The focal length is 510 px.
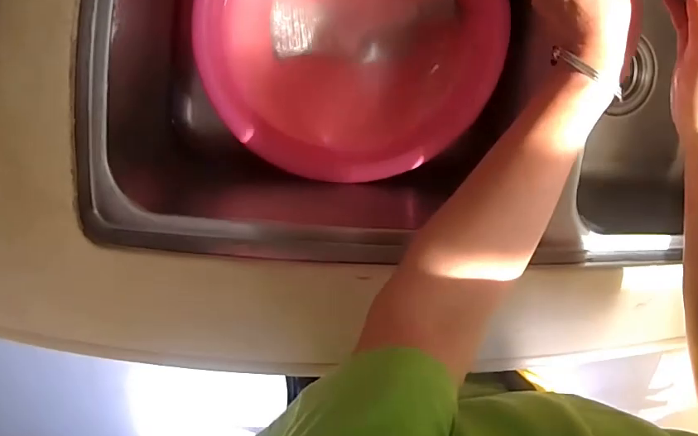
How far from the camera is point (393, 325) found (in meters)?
0.29

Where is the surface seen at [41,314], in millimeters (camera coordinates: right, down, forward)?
(-265, 86, 371)

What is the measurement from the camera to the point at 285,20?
467mm

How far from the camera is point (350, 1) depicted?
1.487ft

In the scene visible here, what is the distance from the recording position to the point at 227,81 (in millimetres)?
459

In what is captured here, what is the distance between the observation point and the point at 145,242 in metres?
0.38

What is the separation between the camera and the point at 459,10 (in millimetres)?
461

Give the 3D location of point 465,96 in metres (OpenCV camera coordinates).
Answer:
(0.111, -0.117, 0.470)

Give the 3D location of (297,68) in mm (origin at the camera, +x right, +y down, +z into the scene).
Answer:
(-54, -145, 488)

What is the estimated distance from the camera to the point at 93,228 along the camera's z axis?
0.36 meters

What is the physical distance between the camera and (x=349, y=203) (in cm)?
50.6

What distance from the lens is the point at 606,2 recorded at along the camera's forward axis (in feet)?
0.84

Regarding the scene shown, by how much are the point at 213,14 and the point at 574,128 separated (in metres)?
0.33
